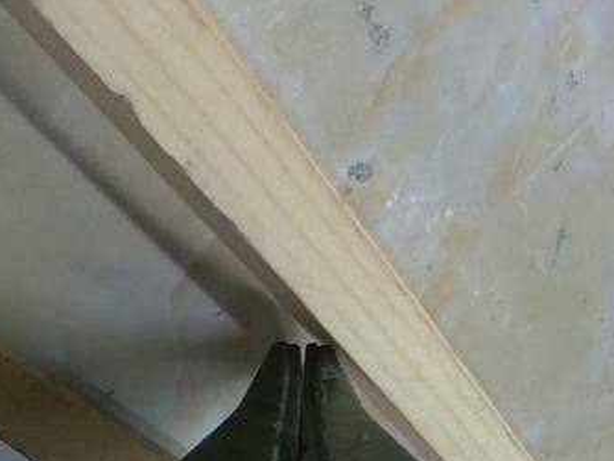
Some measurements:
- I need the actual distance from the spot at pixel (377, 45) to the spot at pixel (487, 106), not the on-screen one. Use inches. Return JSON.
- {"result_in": 1.3}
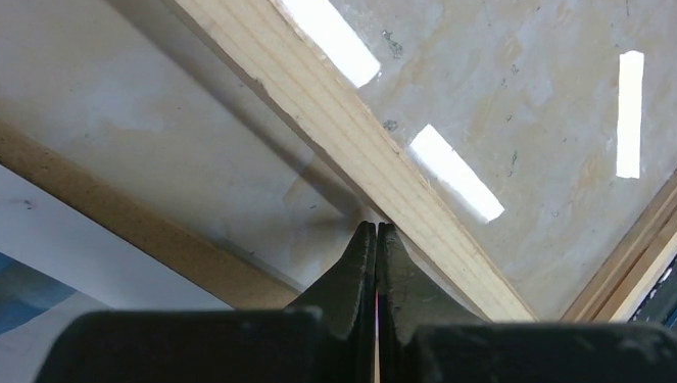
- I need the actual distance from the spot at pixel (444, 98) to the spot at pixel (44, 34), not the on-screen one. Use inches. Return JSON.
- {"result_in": 4.4}
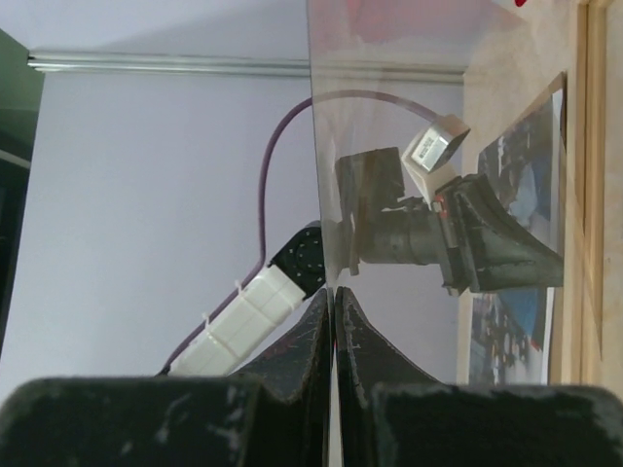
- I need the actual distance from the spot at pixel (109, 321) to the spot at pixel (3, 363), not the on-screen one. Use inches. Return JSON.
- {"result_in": 9.4}
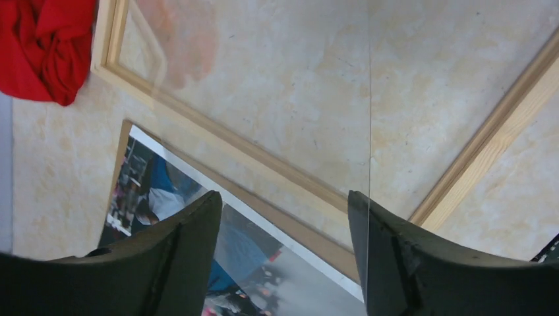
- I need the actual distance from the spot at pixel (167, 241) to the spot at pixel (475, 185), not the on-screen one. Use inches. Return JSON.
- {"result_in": 10.1}
